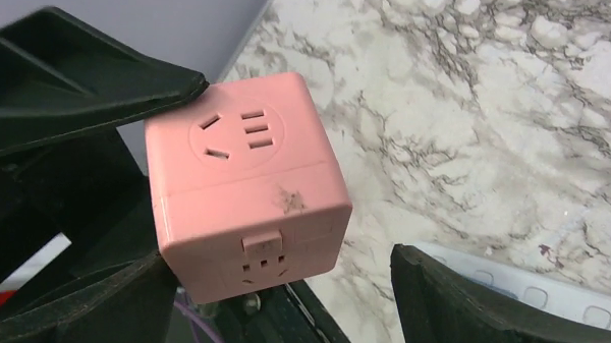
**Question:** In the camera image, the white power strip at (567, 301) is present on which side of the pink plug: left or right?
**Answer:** Right.

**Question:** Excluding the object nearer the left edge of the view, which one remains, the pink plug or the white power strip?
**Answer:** The white power strip.

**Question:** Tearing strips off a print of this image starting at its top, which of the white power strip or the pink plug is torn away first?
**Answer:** The pink plug.

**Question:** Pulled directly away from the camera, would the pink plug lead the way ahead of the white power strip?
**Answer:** No.

